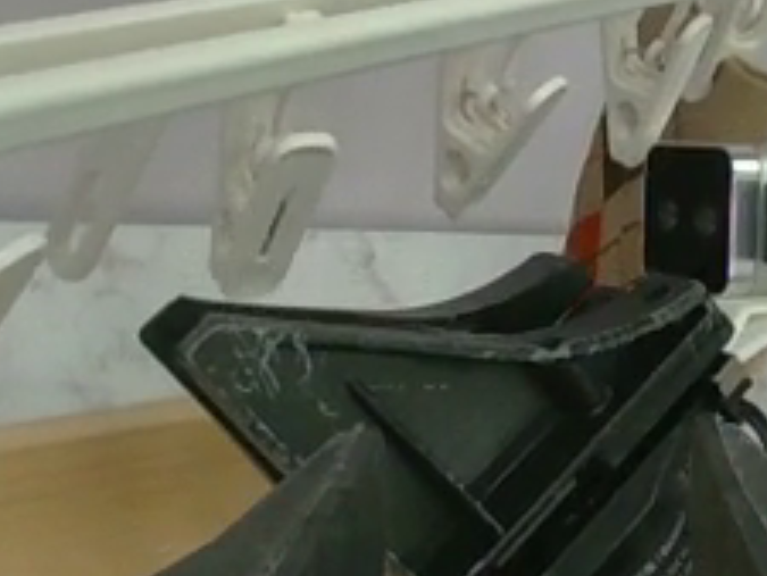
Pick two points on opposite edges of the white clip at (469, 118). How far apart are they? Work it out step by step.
Actual size ≈ 2.5 cm
Edge pixels: (437, 93), (518, 156)
Size in pixels = √((518 − 437)² + (156 − 93)²) = 103 px
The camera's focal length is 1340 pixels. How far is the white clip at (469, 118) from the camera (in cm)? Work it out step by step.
Distance from the camera = focal length × actual size / size in pixels = 1340 × 2.5 / 103 = 32.5 cm
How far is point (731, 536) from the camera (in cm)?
11.6
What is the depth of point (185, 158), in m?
0.81
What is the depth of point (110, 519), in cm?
68.6
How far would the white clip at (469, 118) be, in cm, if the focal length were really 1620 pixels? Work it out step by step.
Distance from the camera = focal length × actual size / size in pixels = 1620 × 2.5 / 103 = 39.3 cm
